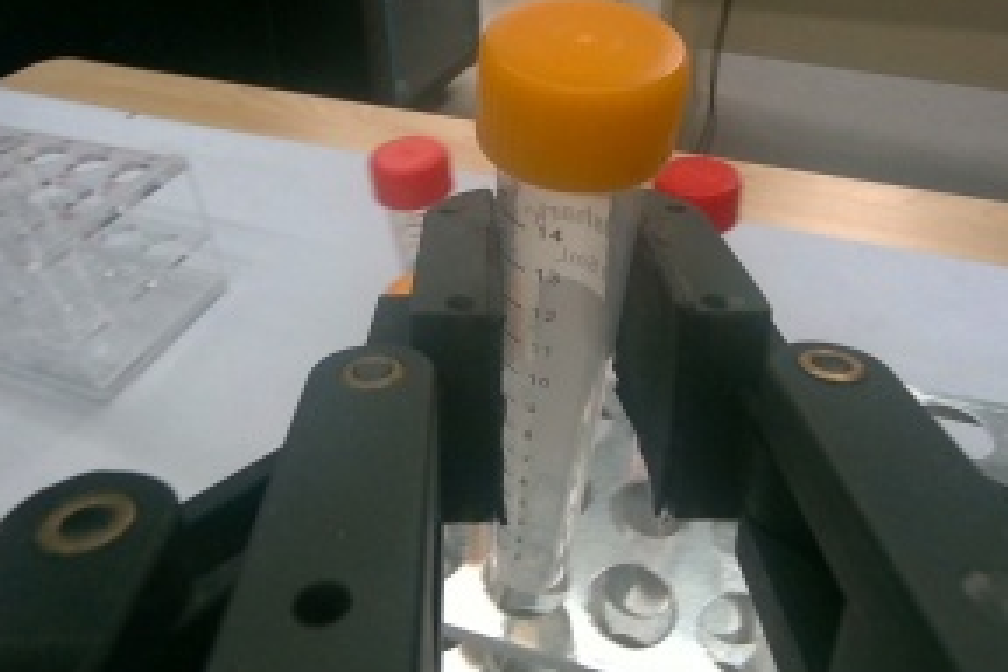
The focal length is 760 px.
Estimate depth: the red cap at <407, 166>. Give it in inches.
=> 7.5
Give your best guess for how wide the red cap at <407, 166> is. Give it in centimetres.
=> 1.9
